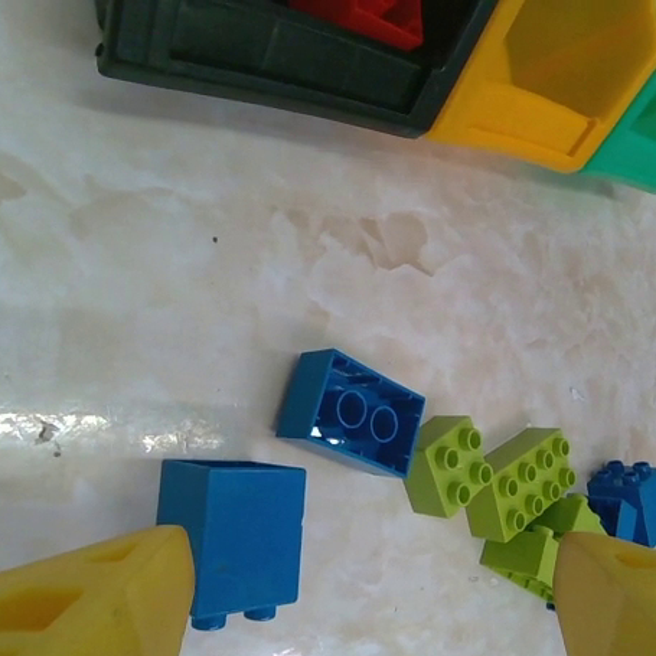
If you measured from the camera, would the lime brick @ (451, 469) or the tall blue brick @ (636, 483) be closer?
the lime brick
